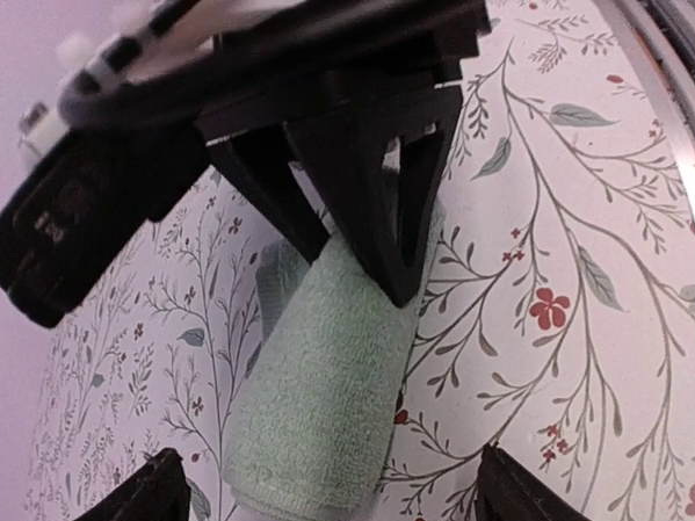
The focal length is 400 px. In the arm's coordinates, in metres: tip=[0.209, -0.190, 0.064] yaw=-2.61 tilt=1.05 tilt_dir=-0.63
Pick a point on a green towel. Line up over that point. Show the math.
Green towel: at (312, 426)
Spot straight below the gripper: (423, 466)
Offset right in the image ≈ -0.012 m
Offset up in the image ≈ 0.014 m
Image right, in the arm's axes = (cos(yaw), sin(yaw)) = (cos(-2.61), sin(-2.61)) = (-0.862, -0.507)
Image up, in the arm's axes = (-sin(yaw), cos(yaw)) = (0.507, -0.862)
Move = offset right · image right + offset up · image up = -0.012 · (-0.862, -0.507) + 0.014 · (0.507, -0.862) = (0.017, -0.006) m
Target = tip + move = (0.209, -0.190) + (0.017, -0.006) = (0.226, -0.196) m
Length of the move = √(0.017² + (-0.006)²) = 0.018 m
Lined up before the move (within 0.02 m)? 0.018 < 0.02, so yes
